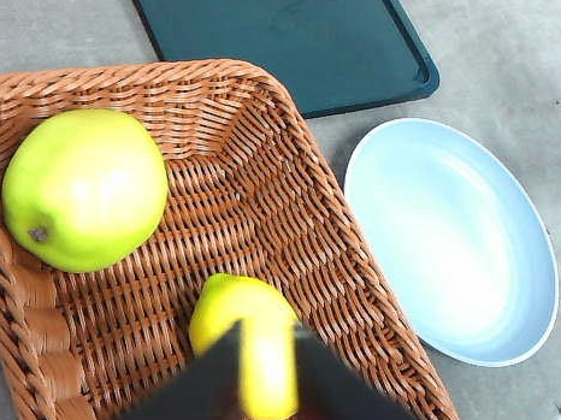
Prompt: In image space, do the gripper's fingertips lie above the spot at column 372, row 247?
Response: No.

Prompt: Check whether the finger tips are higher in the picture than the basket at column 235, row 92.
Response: No.

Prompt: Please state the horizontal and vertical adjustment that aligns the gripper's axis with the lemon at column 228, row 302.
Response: The in-plane displacement from the gripper axis to the lemon at column 228, row 302 amounts to 2.0 cm to the left and 5.8 cm down.

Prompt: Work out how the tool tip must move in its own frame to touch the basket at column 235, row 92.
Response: It's 2.0 cm to the left, 3.0 cm up and 23.2 cm forward in the gripper's frame.

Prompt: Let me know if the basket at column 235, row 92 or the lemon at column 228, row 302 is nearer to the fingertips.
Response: It's the lemon that's closer.

